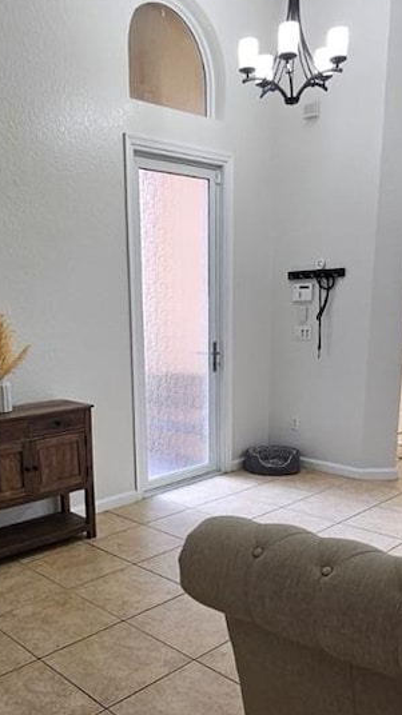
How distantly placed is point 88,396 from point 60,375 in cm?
25

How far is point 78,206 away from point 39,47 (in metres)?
0.84

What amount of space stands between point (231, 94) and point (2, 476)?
333 centimetres

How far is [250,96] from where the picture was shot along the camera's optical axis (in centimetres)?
523

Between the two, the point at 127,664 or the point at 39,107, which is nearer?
the point at 127,664

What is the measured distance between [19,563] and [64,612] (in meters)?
0.69

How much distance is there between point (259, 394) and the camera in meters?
5.53

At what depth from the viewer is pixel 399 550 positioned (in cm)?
353

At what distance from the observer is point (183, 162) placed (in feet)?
15.6

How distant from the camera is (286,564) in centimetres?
132

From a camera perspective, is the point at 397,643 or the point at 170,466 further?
the point at 170,466

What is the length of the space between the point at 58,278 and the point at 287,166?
2384 millimetres

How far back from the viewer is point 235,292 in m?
5.19

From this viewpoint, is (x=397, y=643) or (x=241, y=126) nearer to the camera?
(x=397, y=643)

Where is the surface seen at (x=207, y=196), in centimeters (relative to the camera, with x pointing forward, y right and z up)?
(501, 3, 115)

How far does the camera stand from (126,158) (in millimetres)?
4278

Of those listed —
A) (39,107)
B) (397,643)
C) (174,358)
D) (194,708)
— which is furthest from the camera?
(174,358)

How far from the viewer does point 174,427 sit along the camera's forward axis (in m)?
4.82

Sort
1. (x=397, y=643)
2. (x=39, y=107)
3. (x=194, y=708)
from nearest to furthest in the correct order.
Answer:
1. (x=397, y=643)
2. (x=194, y=708)
3. (x=39, y=107)

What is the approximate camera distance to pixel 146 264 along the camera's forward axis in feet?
14.8

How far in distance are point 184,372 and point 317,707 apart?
356 centimetres

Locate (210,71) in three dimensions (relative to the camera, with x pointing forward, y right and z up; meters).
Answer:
(5.00, 0.04, 2.00)

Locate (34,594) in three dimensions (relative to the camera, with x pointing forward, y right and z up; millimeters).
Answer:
(2961, -833, -1189)
